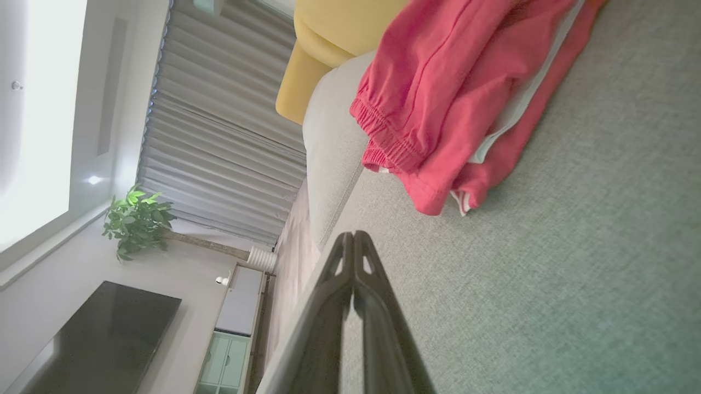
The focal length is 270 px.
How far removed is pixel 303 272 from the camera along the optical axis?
2.107 metres

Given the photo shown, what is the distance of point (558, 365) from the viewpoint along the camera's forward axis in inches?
4.31

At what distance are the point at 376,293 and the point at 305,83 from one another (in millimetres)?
2850

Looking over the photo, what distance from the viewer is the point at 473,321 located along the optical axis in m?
0.149

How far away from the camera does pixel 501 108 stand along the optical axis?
145 millimetres

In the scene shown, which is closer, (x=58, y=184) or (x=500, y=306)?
(x=500, y=306)

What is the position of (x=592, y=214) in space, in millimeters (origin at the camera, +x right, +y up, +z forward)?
(105, 2, 114)

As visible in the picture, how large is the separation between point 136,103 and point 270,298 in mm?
2831

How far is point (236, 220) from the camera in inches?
158.95

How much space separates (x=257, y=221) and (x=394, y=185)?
4085 mm

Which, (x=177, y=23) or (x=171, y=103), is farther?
(x=171, y=103)

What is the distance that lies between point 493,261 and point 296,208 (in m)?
3.530

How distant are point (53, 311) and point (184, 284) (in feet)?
3.453

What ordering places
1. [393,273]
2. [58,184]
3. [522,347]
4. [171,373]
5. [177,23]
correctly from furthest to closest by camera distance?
[177,23], [58,184], [171,373], [393,273], [522,347]

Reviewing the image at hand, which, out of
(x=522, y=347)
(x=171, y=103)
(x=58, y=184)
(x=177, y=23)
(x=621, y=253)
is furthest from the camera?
(x=171, y=103)

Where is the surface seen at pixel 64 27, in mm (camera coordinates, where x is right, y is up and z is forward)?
(-2291, 1544, 1983)

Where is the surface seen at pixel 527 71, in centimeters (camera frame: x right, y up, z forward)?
(9.3, 7.8, 13.8)

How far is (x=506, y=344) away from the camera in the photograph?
13.0 cm

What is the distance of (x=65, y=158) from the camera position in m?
2.567

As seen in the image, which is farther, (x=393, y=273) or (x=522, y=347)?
(x=393, y=273)

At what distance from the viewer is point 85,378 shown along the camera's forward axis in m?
1.782

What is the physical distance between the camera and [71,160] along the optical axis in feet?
8.693

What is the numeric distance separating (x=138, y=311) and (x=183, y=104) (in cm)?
239.4
